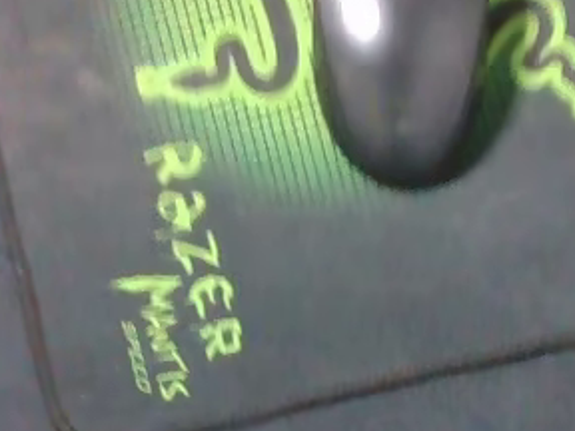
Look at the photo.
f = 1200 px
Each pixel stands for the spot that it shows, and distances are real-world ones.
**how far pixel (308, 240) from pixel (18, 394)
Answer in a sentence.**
The actual distance between pixel (308, 240) and pixel (18, 394) is close to 0.107 metres.

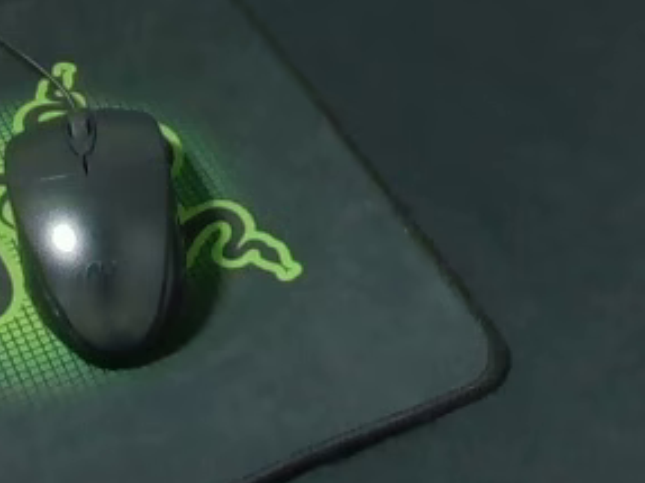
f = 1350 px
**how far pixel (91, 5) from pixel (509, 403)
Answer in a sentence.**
The actual distance between pixel (91, 5) and pixel (509, 403) is close to 0.259 metres.

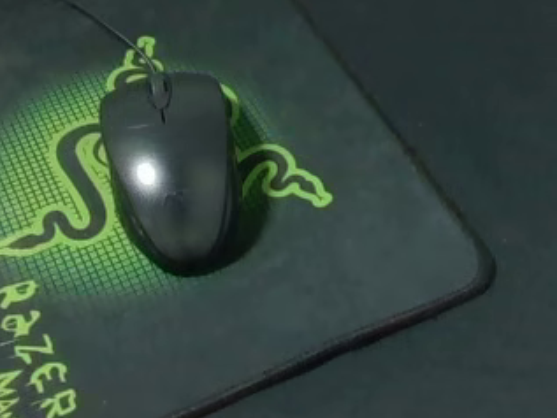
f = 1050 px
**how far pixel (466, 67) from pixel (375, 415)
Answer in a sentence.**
The actual distance between pixel (466, 67) and pixel (375, 415) is close to 0.201 metres.

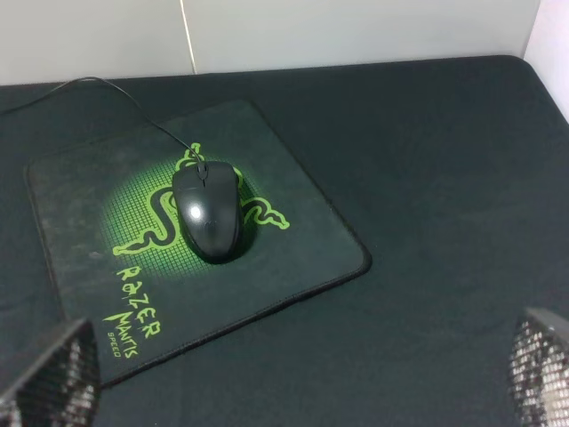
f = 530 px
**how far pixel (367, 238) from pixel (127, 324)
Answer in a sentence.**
The actual distance between pixel (367, 238) and pixel (127, 324) is close to 0.208 metres.

